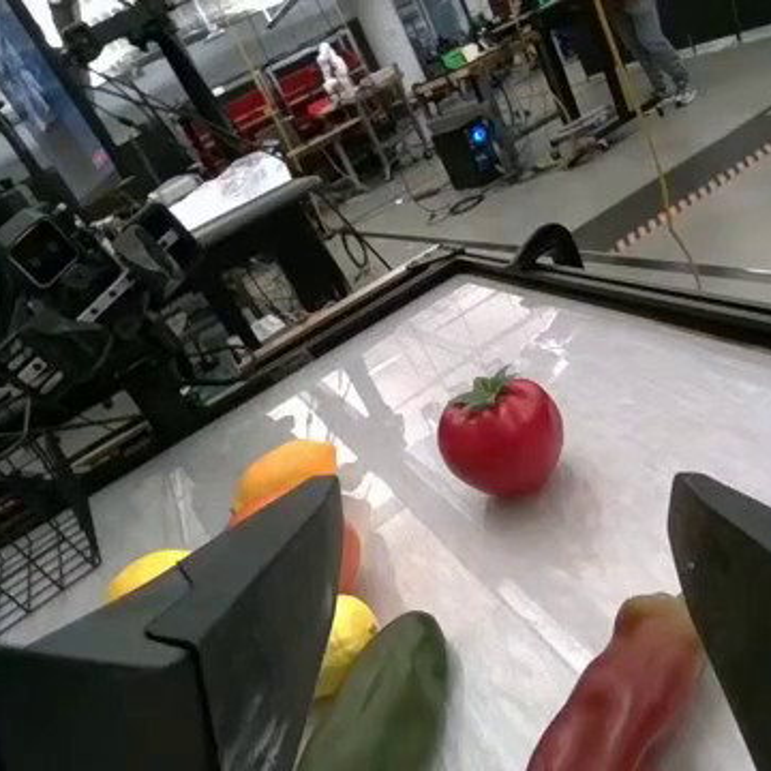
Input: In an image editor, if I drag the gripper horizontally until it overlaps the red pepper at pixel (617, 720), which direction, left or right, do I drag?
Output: right
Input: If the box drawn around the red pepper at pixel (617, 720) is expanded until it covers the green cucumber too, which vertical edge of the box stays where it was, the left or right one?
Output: right
